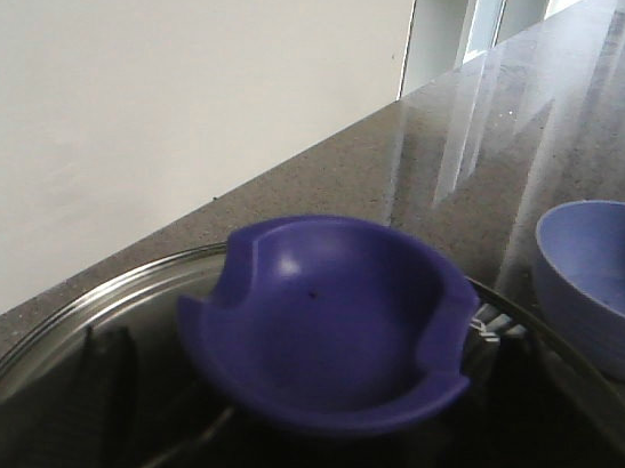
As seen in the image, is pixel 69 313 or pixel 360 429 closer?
pixel 360 429

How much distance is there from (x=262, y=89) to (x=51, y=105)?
199 millimetres

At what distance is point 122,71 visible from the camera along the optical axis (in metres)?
0.365

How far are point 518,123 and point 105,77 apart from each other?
1.726 ft

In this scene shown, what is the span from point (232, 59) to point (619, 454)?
418mm

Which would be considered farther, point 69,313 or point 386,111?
point 386,111

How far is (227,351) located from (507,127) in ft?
2.184

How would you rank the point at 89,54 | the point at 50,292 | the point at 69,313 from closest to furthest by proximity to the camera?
the point at 69,313
the point at 89,54
the point at 50,292

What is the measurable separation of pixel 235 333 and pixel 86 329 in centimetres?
8.7

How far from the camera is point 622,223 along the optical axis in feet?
1.388

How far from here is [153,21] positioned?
36.9 cm

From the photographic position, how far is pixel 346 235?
131 millimetres

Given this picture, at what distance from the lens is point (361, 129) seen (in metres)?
0.651

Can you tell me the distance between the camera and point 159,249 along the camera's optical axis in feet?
1.416

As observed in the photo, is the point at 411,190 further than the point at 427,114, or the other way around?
the point at 427,114

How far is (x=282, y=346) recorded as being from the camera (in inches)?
4.35

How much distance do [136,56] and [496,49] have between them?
0.785 metres

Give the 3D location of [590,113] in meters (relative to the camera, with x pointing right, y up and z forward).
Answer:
(0.375, 0.163, 0.756)

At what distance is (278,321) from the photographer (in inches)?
4.55

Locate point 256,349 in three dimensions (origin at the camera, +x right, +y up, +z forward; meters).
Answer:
(-0.011, -0.022, 0.108)

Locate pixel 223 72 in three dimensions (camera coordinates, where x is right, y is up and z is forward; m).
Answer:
(-0.070, 0.128, 0.442)

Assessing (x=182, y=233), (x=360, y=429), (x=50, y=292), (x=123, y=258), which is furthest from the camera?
(x=182, y=233)

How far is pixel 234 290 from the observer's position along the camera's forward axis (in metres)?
0.116
